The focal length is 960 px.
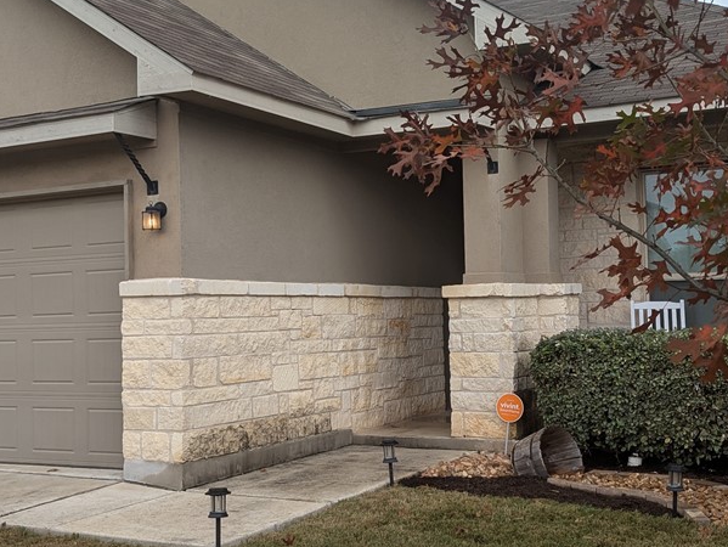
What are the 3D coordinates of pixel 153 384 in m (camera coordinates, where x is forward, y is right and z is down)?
(8.28, -1.80, 0.95)

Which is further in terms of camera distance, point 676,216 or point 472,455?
point 472,455

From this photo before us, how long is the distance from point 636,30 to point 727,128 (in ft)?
23.2

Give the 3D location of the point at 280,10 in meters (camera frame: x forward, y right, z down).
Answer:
(11.02, -0.96, -3.04)

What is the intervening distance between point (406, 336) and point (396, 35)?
358 centimetres

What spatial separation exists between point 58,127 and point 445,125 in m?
3.75

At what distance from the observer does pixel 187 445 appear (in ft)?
26.9

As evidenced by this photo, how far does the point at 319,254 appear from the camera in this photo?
1021 cm

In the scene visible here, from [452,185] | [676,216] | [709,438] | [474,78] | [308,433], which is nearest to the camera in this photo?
[676,216]

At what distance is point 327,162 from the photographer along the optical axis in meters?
10.5

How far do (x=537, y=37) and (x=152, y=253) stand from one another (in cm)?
524

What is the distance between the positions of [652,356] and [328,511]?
319 cm

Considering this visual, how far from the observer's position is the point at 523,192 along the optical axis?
4019 millimetres

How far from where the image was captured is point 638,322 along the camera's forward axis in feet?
32.4

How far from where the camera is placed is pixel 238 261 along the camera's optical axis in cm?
904

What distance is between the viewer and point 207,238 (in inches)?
341

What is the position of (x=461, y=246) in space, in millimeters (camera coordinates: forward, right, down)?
(13118, 1342, -377)

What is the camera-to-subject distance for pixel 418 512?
6.98 m

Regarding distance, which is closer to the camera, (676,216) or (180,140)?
(676,216)

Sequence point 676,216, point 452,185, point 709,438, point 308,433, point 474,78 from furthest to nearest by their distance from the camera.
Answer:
point 452,185
point 308,433
point 709,438
point 474,78
point 676,216

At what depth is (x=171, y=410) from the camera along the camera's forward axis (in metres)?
8.18

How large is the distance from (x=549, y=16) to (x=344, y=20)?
3061mm
